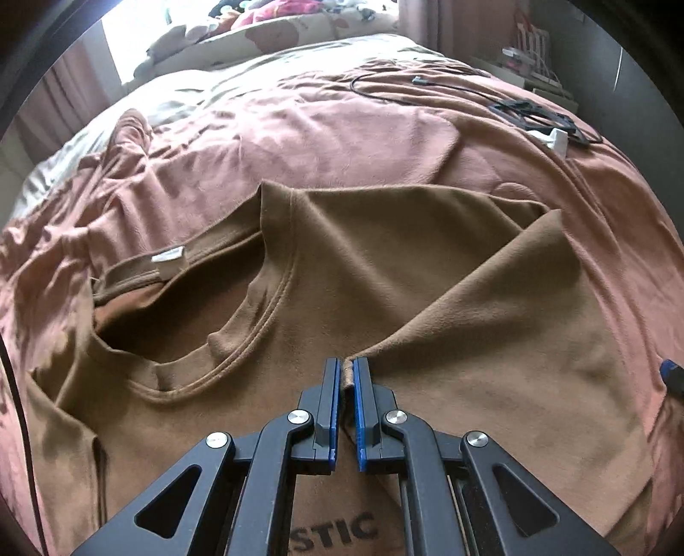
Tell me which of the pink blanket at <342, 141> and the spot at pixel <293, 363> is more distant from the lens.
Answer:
the pink blanket at <342, 141>
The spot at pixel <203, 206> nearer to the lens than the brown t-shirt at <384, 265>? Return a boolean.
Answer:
false
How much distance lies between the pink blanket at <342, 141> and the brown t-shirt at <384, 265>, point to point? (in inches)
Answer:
4.4 inches
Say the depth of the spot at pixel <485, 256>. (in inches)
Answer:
5.4 inches
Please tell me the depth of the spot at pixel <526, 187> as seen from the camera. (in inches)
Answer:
5.8 inches
